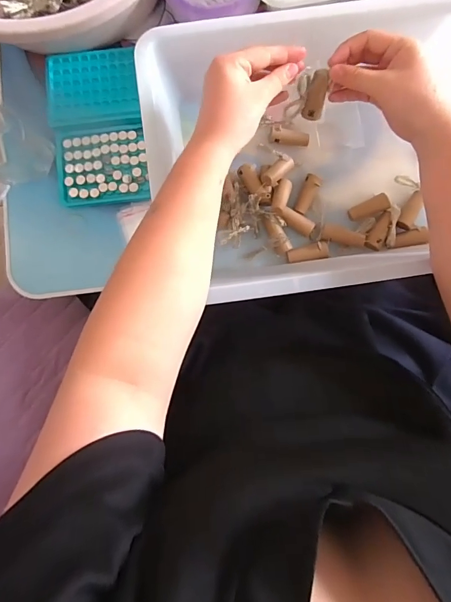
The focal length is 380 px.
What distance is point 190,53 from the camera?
1.219 feet

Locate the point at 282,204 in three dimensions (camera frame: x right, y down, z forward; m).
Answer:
(0.069, -0.123, 0.435)

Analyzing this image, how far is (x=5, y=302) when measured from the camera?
1.866 ft

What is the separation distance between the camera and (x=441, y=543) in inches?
8.25

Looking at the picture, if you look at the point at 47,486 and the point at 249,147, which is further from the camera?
the point at 249,147

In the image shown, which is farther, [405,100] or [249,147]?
[249,147]

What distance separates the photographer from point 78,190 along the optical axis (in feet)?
1.491

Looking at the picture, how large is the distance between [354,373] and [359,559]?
7.17 inches

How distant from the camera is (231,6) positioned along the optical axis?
1.218ft

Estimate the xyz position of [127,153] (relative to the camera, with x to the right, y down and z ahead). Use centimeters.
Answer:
(-12.0, -19.3, 44.9)

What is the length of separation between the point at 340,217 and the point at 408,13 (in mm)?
244

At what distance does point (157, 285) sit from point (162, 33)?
0.263 meters

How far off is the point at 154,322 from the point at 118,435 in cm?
7.9

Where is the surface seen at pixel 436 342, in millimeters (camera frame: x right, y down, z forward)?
(237, 35, 437)

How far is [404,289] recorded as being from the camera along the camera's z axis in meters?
0.461

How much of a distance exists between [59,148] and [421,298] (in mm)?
475

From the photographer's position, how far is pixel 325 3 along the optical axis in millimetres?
346

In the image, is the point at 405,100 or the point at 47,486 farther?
the point at 405,100

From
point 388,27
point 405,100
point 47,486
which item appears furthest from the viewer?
point 388,27

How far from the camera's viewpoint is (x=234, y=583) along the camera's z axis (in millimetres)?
211

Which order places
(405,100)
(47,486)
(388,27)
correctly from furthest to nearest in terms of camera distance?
1. (388,27)
2. (405,100)
3. (47,486)

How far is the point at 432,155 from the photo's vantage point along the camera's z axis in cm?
32.0
